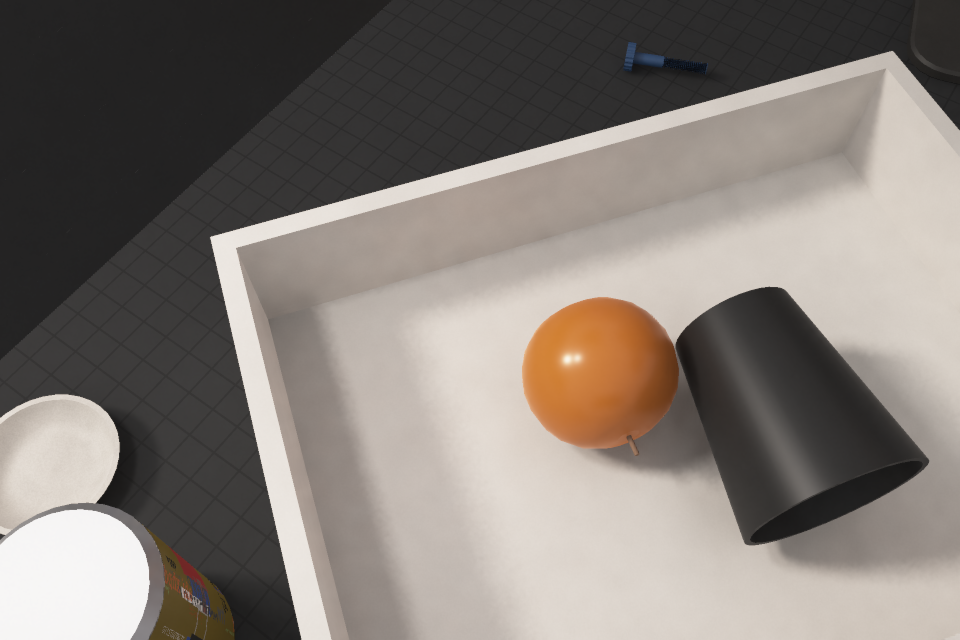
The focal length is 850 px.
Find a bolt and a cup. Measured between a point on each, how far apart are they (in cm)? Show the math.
Bolt: at (659, 61), depth ≈ 58.2 cm
Cup: at (788, 418), depth ≈ 37.1 cm
Offset across the image ≈ 22.0 cm
Depth offset = 58.2 - 37.1 = 21.1 cm
Distance = sqrt(offset across the image^2 + depth offset^2) = sqrt(22.0^2 + 21.1^2) = 30.5 cm
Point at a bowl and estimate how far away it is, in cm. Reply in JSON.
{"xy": [54, 456], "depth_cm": 45.0}
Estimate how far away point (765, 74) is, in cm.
59.1
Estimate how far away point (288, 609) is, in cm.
41.4
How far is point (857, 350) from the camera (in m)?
0.48
